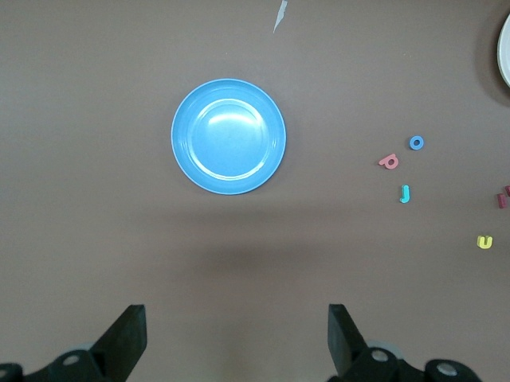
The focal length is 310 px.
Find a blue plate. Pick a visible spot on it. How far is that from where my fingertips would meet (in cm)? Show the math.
Where the fingertips would meet: pixel (238, 311), depth ≈ 16.4 cm
Blue plate: pixel (227, 135), depth ≈ 55.2 cm
Ahead = object depth - fingertip depth = 55.2 - 16.4 = 38.8 cm
Right of the fingertips ≈ -4.3 cm
Down from the fingertips ≈ -16.7 cm
Total distance = √(ahead² + right² + down²) = √(38.8² + (-4.3)² + (-16.7)²) = 42.5 cm
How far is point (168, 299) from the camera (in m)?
0.60
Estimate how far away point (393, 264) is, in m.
0.59
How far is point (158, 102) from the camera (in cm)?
54.5
